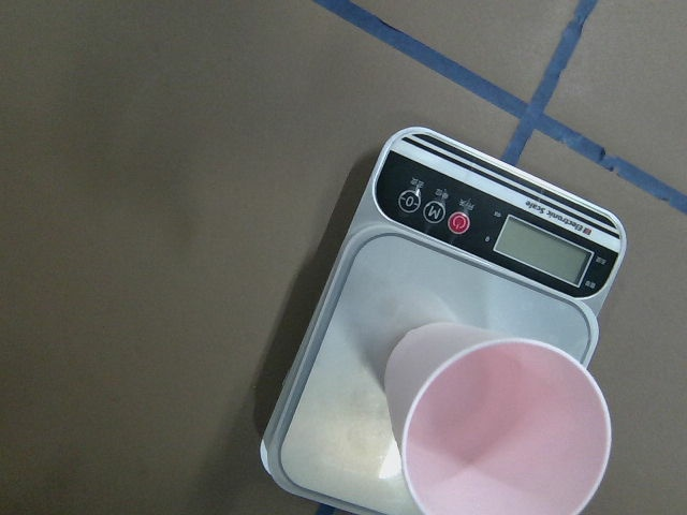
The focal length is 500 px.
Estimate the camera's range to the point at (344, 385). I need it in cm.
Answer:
About 26.3 cm from the camera.
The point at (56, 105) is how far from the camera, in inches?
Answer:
Looks like 10.2 in.
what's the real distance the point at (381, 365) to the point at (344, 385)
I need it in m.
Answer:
It's about 0.022 m.
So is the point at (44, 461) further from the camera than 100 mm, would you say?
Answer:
Yes
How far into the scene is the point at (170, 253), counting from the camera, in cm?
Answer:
Somewhere near 27.2 cm.
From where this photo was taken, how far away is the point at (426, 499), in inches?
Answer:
It's about 7.5 in away.
